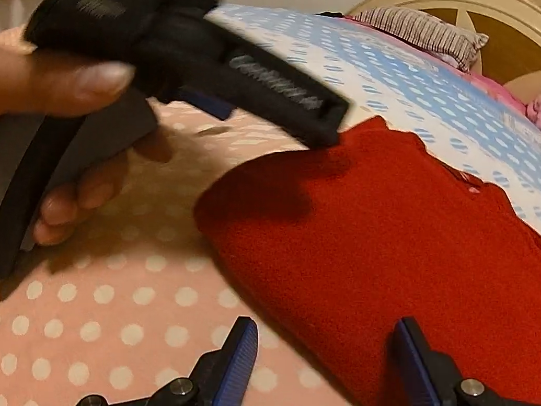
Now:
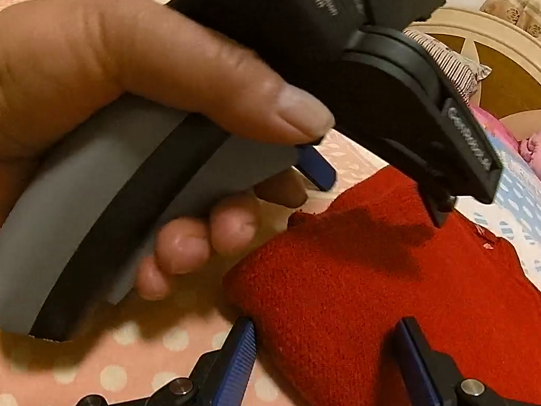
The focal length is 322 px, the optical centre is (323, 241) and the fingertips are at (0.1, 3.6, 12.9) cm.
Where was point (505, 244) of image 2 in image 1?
[493, 188]
